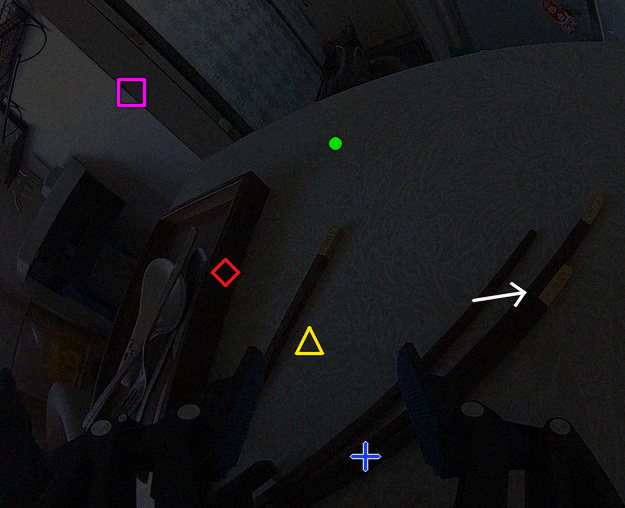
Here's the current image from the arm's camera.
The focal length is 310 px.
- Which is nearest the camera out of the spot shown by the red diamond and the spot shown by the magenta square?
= spot shown by the red diamond
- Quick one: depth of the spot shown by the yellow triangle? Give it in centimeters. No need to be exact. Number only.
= 18
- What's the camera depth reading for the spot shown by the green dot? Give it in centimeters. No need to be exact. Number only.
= 28
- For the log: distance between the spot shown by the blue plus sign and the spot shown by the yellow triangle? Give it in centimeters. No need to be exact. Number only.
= 8
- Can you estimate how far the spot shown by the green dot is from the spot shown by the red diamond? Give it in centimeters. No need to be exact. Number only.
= 15
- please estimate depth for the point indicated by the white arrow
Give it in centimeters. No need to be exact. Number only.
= 12
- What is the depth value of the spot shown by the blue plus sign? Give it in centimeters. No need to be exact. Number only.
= 12
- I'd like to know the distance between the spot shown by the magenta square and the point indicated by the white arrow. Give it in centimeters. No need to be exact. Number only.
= 78
